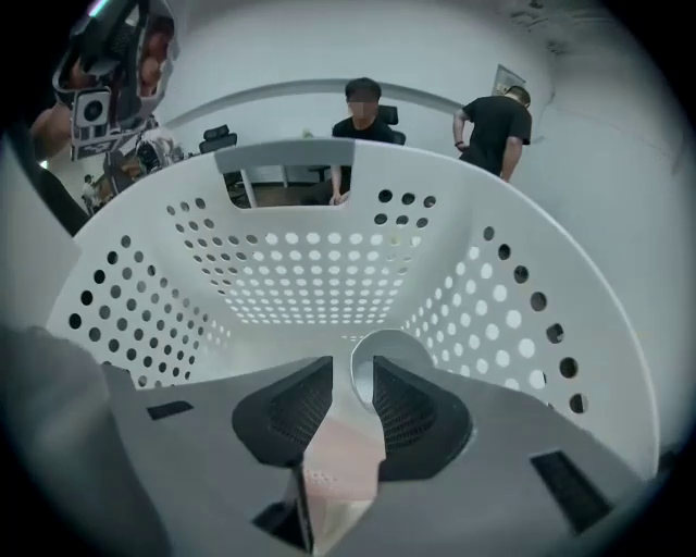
What is the distance between the camera and pixel [433, 139]? Report lengths in feet. Answer in JSON.
Answer: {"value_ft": 5.2}
In three-dimensional space, how far apart are pixel [346, 208] and pixel [438, 141]? Report lengths in feet. Answer in JSON.
Answer: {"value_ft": 8.2}
In terms of distance from the camera, by what margin does pixel [301, 128] exceed pixel [245, 182]? Report lengths in feet. Answer in JSON.
Answer: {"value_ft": 0.9}
In this photo, does pixel [346, 208] lie less than 0.2ft from the point the shot was taken from? Answer in JSON.
Answer: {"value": false}
Let me know the depth of pixel [430, 149]. Report lengths in feet. Answer in JSON.
Answer: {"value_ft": 5.5}
What is the direct line distance between pixel [430, 149] and pixel [301, 128]? Report lengths in feet. Answer in JSON.
Answer: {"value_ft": 5.5}
